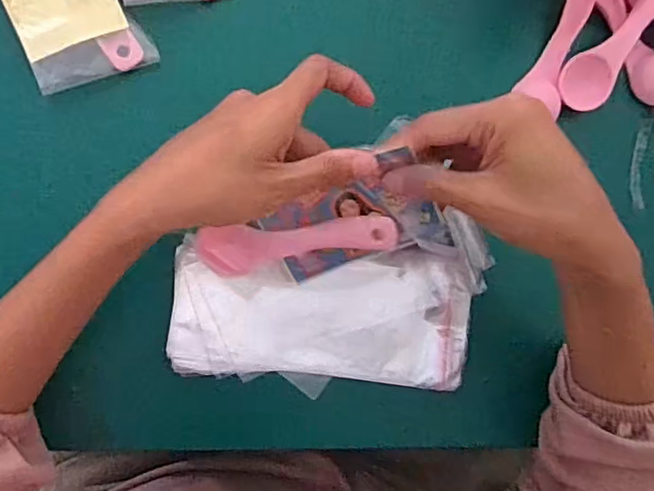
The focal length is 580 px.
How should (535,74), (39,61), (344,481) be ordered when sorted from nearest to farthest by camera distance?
(39,61) < (535,74) < (344,481)

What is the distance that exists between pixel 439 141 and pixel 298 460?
11.76 inches

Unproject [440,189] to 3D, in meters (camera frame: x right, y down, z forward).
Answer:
(0.056, -0.027, 0.297)

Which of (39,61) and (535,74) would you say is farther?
(535,74)

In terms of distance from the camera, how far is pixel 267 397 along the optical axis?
51.3cm

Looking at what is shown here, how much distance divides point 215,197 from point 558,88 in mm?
260

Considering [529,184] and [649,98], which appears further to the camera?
[649,98]

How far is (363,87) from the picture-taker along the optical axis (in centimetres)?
32.3

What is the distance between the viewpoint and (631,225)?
42.3 cm

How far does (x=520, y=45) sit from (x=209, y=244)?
0.255m

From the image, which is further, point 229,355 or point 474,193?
point 229,355

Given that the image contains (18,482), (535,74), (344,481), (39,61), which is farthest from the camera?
(344,481)

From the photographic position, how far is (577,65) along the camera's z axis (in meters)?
0.407

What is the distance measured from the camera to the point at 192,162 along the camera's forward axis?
0.269m

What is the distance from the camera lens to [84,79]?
348mm

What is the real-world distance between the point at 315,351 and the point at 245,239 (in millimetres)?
85

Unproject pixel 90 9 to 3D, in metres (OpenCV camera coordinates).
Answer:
(-0.138, -0.137, 0.342)

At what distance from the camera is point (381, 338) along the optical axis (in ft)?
1.223

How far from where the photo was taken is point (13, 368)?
26.8cm

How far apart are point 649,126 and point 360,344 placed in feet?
0.846

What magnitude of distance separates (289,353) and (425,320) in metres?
0.091

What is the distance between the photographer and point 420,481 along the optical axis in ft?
1.734

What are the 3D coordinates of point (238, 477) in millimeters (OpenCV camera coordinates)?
(-69, 182, 444)
